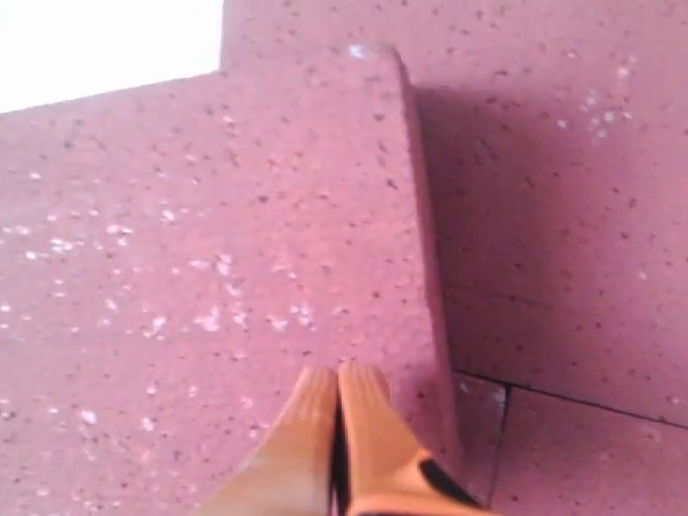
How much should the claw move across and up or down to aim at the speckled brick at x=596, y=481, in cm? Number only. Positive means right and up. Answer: (+8.1, -6.0)
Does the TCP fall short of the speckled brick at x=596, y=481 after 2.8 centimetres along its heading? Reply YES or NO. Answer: YES
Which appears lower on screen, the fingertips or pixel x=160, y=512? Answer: pixel x=160, y=512
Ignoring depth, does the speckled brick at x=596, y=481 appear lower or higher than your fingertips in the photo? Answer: lower
